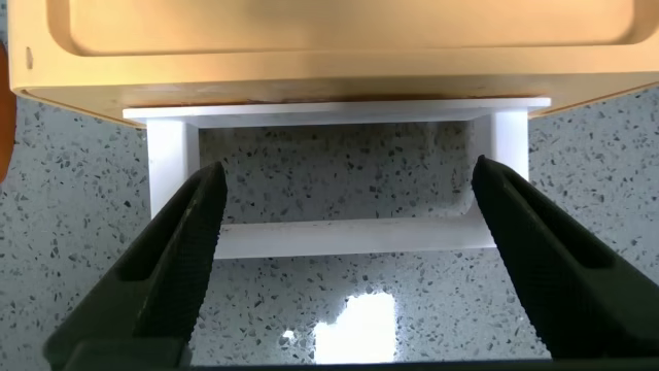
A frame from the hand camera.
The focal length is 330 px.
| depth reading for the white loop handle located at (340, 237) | 127 mm |
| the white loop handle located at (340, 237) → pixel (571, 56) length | 91 mm |
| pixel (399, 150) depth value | 169 mm |
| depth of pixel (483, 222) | 129 mm |
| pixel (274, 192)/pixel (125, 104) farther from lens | Pixel (274, 192) |
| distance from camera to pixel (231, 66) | 90 mm |
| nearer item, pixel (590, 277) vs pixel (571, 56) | Pixel (590, 277) |
